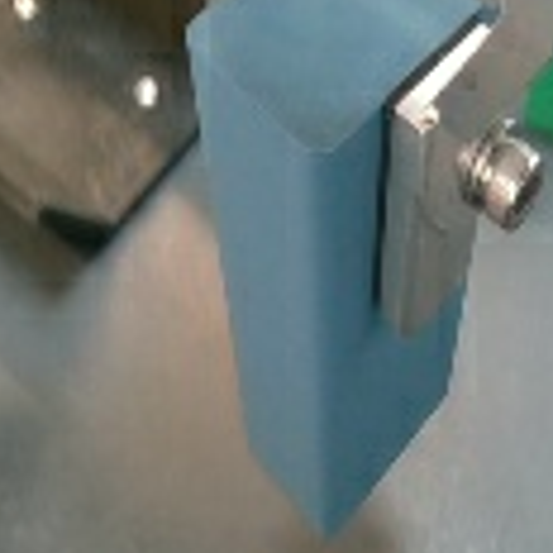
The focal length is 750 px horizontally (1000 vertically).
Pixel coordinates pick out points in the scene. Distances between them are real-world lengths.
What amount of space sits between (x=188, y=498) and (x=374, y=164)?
146mm

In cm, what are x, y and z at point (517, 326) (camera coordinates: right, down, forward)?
(8.9, 1.4, 27.1)

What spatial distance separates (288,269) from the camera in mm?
135

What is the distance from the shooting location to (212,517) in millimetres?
240

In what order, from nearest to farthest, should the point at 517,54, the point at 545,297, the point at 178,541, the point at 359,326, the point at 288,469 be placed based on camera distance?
the point at 517,54 → the point at 359,326 → the point at 288,469 → the point at 178,541 → the point at 545,297

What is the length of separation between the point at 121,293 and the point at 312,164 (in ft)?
0.60

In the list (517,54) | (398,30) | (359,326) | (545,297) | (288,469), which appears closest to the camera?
(517,54)

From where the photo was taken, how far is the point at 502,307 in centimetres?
27.5

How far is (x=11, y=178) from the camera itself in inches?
10.49

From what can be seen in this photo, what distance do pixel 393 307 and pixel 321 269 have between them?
0.02 m

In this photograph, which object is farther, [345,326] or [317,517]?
[317,517]

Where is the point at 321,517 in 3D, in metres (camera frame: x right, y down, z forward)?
(0.011, 0.045, 0.180)

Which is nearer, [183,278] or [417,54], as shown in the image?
[417,54]

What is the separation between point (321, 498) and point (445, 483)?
82 mm

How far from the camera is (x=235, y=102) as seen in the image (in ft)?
0.41

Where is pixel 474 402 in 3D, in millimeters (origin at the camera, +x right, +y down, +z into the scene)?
(69, 33, 256)

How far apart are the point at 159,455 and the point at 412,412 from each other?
10.1cm

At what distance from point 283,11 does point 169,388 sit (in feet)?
0.51

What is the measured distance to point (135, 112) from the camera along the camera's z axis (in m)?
0.32

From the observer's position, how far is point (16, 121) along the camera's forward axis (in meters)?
0.32

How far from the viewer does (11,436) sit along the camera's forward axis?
25.8 cm

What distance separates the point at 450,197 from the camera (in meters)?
0.12

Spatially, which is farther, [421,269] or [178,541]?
[178,541]
